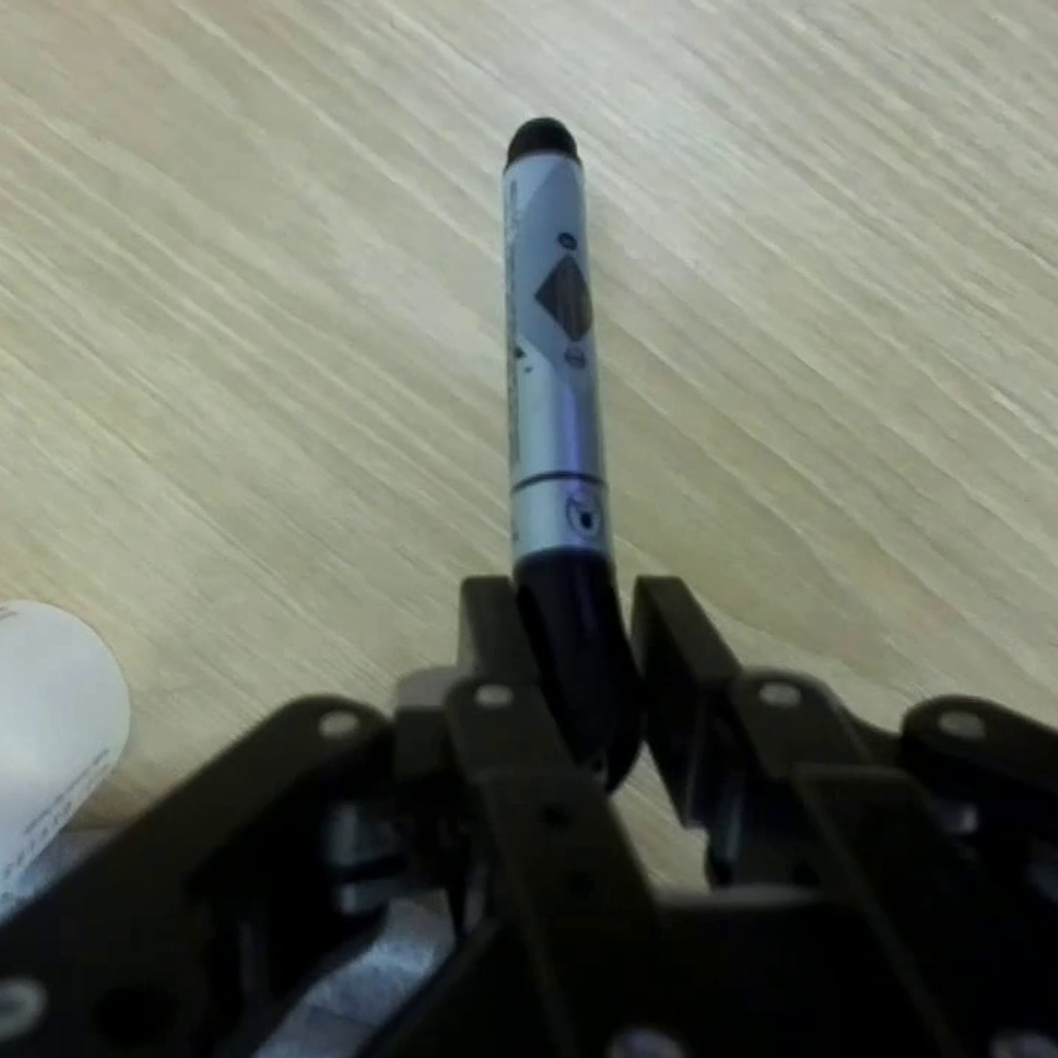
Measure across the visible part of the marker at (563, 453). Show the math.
Actual size ≈ 1.5 cm
Edge pixels: (510, 459), (602, 449)
Size in the image = √((602 - 510)² + (459 - 449)²) = 93 px
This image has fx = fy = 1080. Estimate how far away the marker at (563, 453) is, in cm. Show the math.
Depth = focal length · actual size / size in the image = 1080 · 1.5 / 93 = 17.4 cm
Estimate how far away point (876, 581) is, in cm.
28.3
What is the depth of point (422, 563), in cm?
31.0
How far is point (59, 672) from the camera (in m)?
0.31
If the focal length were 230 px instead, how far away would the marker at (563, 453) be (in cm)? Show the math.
Depth = focal length · actual size / size in the image = 230 · 1.5 / 93 = 3.7 cm
